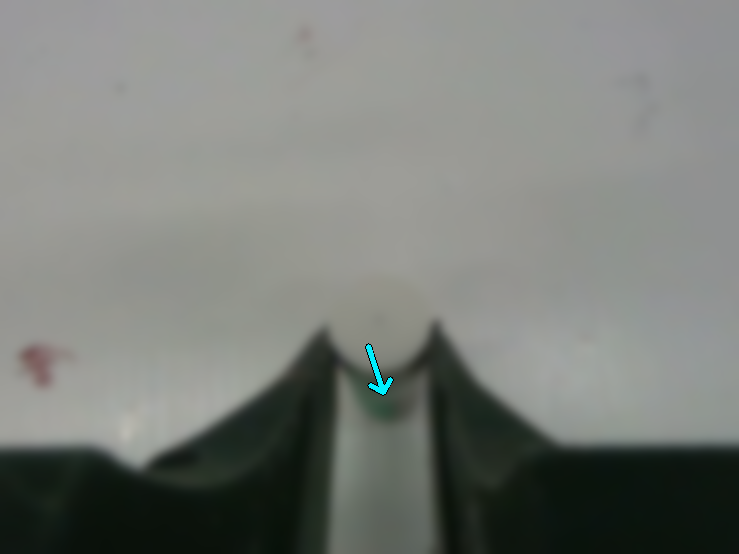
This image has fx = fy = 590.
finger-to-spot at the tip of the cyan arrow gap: 11 mm
